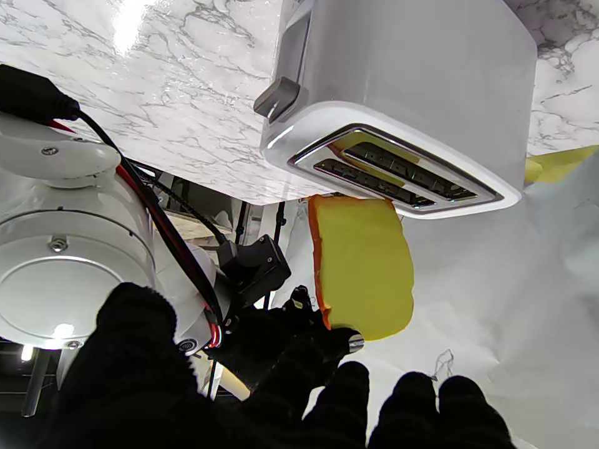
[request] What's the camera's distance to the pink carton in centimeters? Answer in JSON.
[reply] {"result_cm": null}
[request] What's the depth to pixel (x=234, y=209) in centimeters? Answer in JSON.
[reply] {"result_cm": 185.9}
